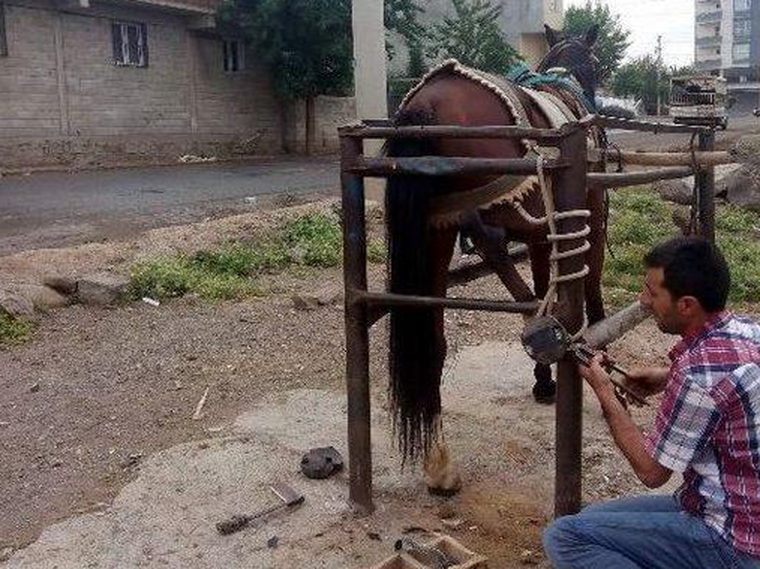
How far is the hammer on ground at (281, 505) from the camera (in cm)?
297.8
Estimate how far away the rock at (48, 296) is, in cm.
545.3
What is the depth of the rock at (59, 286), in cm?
565.2
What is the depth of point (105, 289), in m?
5.63
